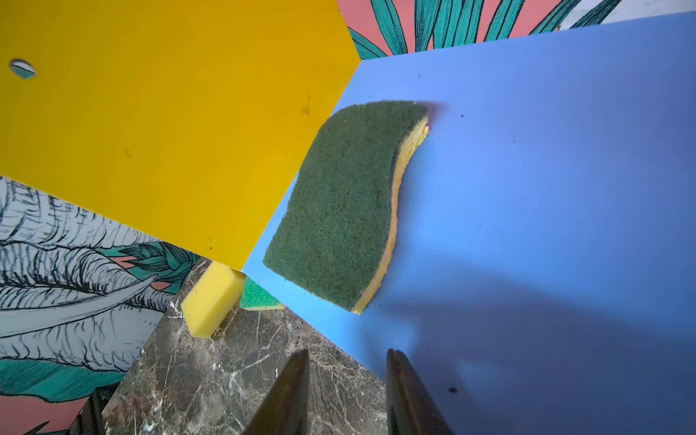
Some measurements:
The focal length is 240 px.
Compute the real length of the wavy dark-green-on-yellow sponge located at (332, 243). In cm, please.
11 cm

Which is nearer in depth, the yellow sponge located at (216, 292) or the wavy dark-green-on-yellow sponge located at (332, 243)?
The wavy dark-green-on-yellow sponge

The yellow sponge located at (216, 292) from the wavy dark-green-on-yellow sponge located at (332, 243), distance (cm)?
31 cm

